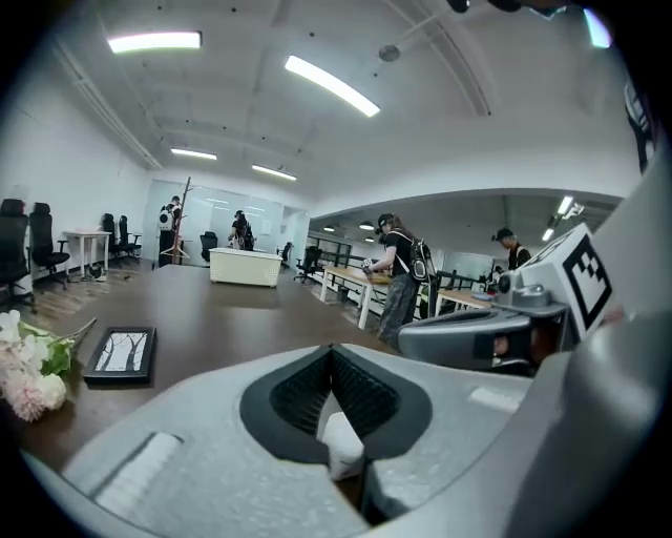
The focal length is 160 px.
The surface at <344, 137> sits 3.03 meters from the camera.
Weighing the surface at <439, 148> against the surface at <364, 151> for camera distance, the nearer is the surface at <439, 148>.
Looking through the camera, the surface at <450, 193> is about 1.88 meters away.
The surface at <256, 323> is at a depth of 0.39 meters.
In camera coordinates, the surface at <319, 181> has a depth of 5.14 meters.
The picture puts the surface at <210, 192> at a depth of 3.70 meters.
